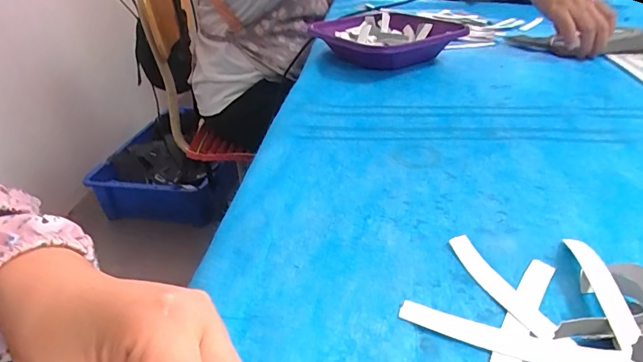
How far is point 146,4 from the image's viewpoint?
0.724 meters

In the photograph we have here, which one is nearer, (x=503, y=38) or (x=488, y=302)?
(x=488, y=302)

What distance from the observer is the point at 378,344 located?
21.3cm

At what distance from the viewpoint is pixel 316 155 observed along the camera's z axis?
1.190 ft

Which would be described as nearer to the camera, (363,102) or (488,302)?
(488,302)

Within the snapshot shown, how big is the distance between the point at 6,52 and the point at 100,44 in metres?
0.254

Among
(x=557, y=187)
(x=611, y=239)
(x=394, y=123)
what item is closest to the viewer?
(x=611, y=239)

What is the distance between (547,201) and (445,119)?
0.132m

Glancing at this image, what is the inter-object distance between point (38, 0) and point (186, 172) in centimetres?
57.4

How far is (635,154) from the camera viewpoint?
315 millimetres

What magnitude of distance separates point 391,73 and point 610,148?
0.231m

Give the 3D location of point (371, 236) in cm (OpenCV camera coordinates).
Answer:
(3.2, 3.6, 27.5)

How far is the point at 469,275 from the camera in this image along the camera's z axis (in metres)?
0.241

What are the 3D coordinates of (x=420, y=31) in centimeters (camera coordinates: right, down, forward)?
(11.1, -16.7, 47.2)

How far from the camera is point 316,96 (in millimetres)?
447

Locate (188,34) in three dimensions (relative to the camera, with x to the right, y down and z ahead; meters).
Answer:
(-0.272, -0.300, 0.893)

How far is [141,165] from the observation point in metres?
1.303

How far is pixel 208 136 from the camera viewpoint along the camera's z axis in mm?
947

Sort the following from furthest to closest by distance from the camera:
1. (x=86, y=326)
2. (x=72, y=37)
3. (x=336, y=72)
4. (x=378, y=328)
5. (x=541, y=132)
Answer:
(x=72, y=37) > (x=336, y=72) > (x=541, y=132) > (x=378, y=328) > (x=86, y=326)

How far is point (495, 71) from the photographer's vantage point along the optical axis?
45.3 centimetres

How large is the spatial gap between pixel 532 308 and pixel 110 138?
134.3cm

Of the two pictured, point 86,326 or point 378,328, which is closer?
point 86,326

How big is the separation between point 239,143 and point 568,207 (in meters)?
0.722
